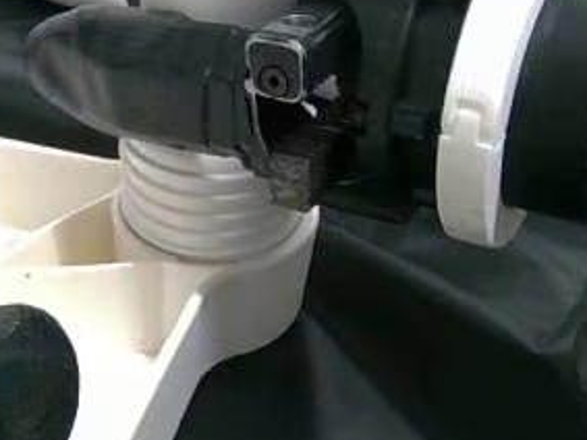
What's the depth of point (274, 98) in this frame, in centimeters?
Approx. 15 cm
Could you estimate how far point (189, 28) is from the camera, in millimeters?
Approx. 166 mm
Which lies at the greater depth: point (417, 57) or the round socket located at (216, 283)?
The round socket located at (216, 283)
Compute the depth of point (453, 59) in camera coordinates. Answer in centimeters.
Approx. 15 cm
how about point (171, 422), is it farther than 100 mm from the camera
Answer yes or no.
Yes
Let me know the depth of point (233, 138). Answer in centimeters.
Approx. 16 cm
